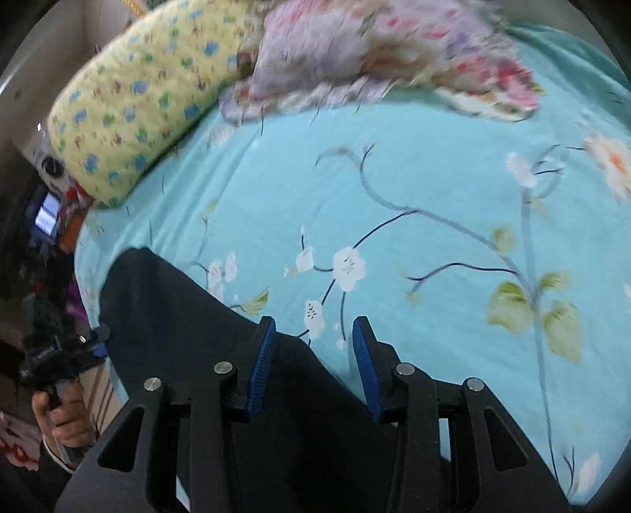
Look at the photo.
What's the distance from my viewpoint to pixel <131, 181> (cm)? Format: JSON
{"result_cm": 35.7}
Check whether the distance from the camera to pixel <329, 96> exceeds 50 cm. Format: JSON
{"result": false}
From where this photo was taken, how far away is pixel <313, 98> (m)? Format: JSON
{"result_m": 0.272}
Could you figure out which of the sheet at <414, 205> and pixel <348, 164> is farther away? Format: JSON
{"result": "pixel <348, 164>"}
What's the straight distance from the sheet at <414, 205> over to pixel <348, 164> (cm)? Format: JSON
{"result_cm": 7.5}
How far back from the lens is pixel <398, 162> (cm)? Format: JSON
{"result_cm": 18.3}
